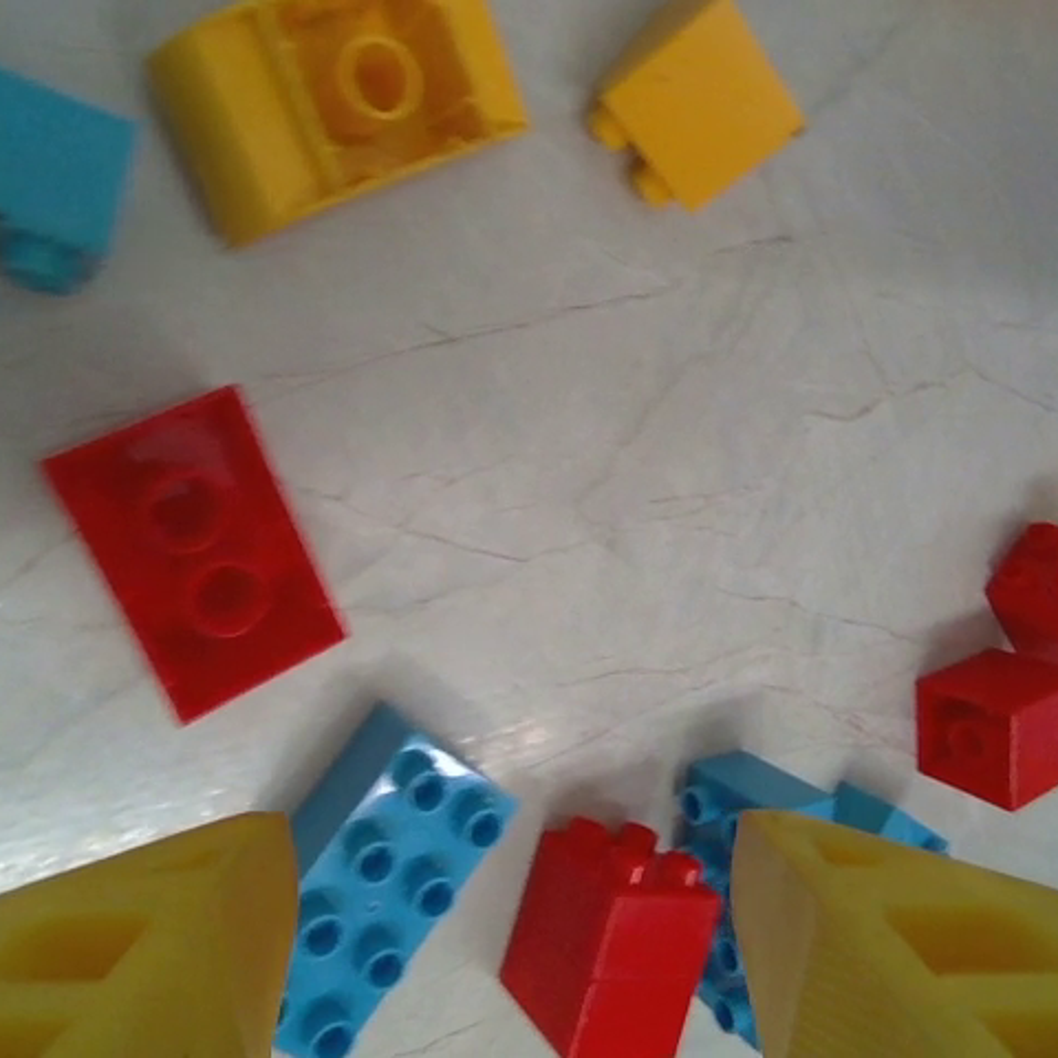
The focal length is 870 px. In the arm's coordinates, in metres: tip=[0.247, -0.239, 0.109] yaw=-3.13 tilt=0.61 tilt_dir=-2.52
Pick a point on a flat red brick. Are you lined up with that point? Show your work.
Flat red brick: at (195, 547)
Going straight down, the gripper lands at: (279, 663)
Offset right in the picture ≈ -0.019 m
Offset up in the picture ≈ 0.027 m
Picture right, in the arm's axes = (cos(yaw), sin(yaw)) = (cos(-3.13), sin(-3.13)) = (-1.000, -0.012)
Picture up, in the arm's axes = (-sin(yaw), cos(yaw)) = (0.012, -1.000)
Move = offset right * picture right + offset up * picture up = -0.019 * (-1.000, -0.012) + 0.027 * (0.012, -1.000) = (0.019, -0.027) m
New position = tip + move = (0.247, -0.239) + (0.019, -0.027) = (0.266, -0.266) m
Length of the move = sqrt(0.019^2 + (-0.027)^2) = 0.033 m
Lined up (within 0.02 m)? 0.033 >= 0.02, so no
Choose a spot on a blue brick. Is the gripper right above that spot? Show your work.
Blue brick: at (391, 871)
Going straight down, the gripper lands at: (279, 663)
Offset right in the picture ≈ 0.014 m
Offset up in the picture ≈ -0.037 m
Picture right, in the arm's axes = (cos(yaw), sin(yaw)) = (cos(-3.13), sin(-3.13)) = (-1.000, -0.012)
Picture up, in the arm's axes = (-sin(yaw), cos(yaw)) = (0.012, -1.000)
Move = offset right * picture right + offset up * picture up = 0.014 * (-1.000, -0.012) + (-0.037) * (0.012, -1.000) = (-0.014, 0.037) m
New position = tip + move = (0.247, -0.239) + (-0.014, 0.037) = (0.233, -0.202) m
Length of the move = sqrt((-0.014)^2 + 0.037^2) = 0.040 m
Lined up (within 0.02 m)? 0.040 >= 0.02, so no
